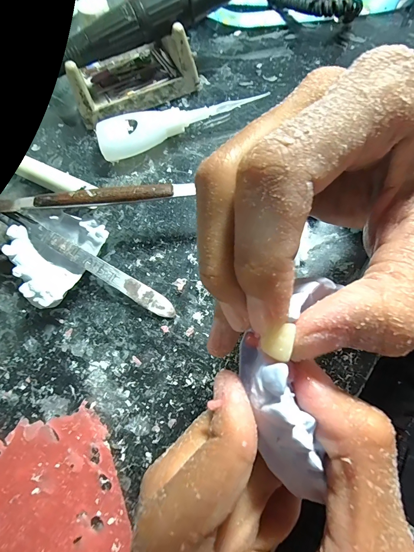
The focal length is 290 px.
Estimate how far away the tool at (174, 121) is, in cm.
22.1
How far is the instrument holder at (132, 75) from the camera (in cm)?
22.9
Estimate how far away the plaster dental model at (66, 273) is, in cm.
18.4
